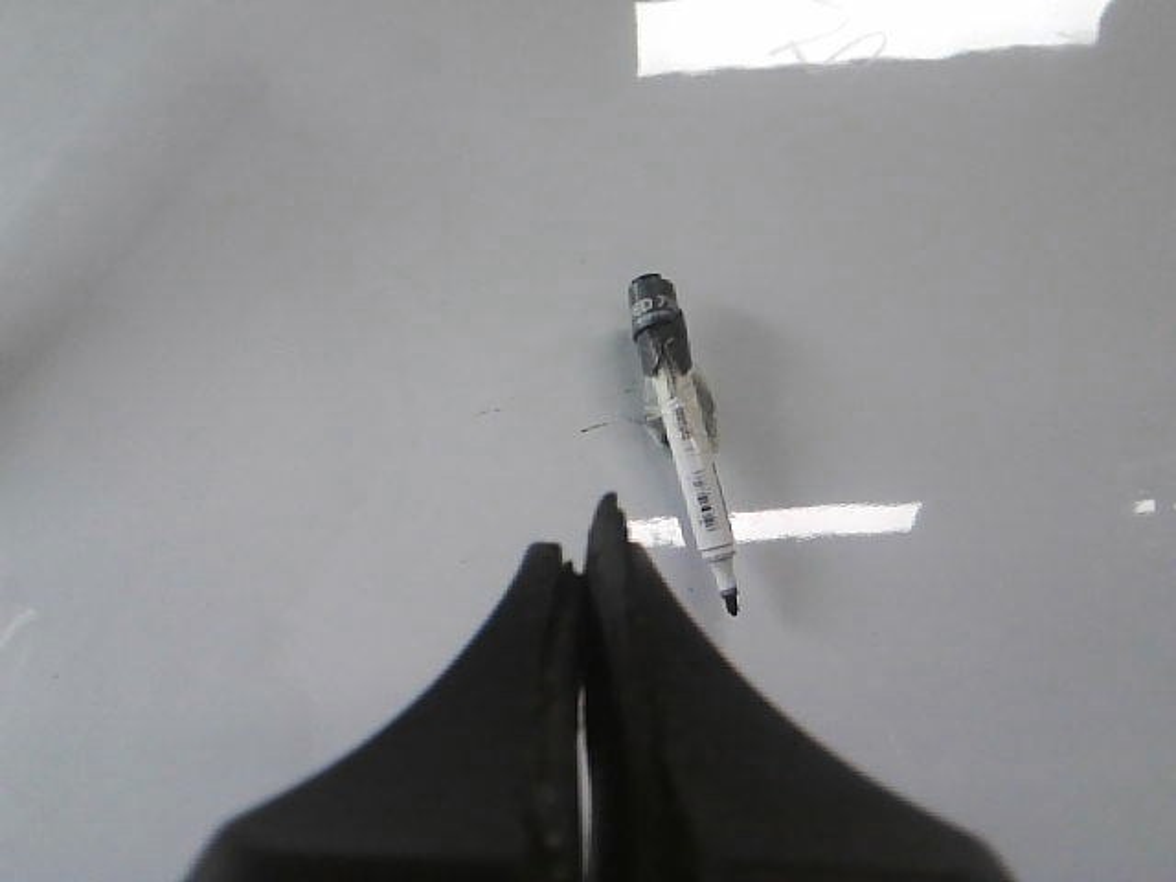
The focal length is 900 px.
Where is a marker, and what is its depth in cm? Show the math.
Location: (658, 322)
Endpoints: (646, 274), (737, 611)
Size in the image = sqrt((737 - 646)**2 + (611 - 274)**2) = 349 px
Actual size ~ 13.7 cm
Depth = focal length * actual size / size in the image = 900 * 13.7 / 349 = 35.3 cm
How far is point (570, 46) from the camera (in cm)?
42.1
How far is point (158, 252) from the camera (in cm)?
39.8
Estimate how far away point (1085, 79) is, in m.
0.417
